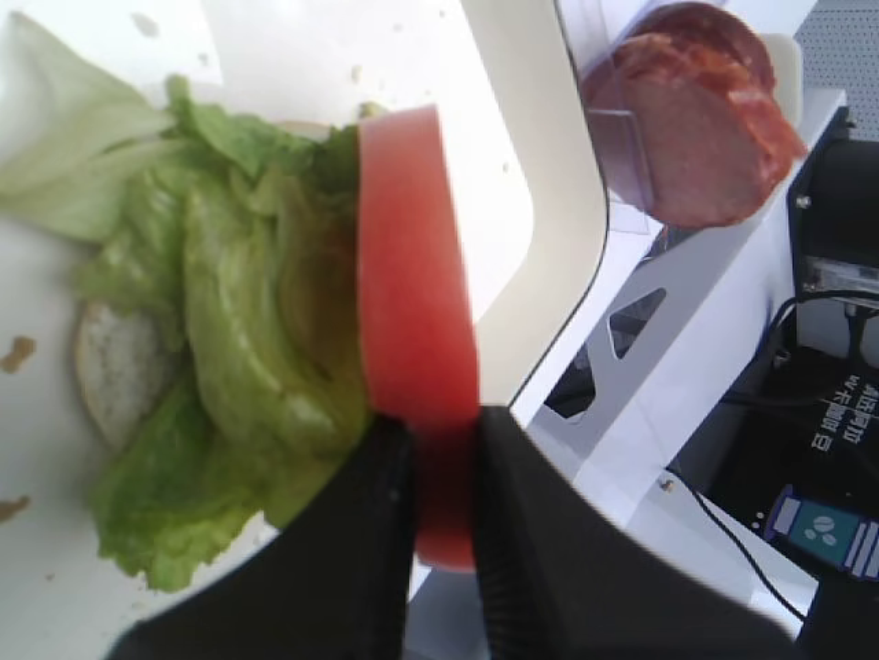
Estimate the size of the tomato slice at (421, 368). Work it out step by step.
Actual span ~ 7.9 cm
Edge pixels: (385, 116), (450, 568)
Apparent span = sqrt((450 - 385)**2 + (568 - 116)**2) = 457 px
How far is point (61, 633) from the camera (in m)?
0.145
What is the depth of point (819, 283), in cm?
41.4
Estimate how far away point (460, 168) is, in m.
0.203
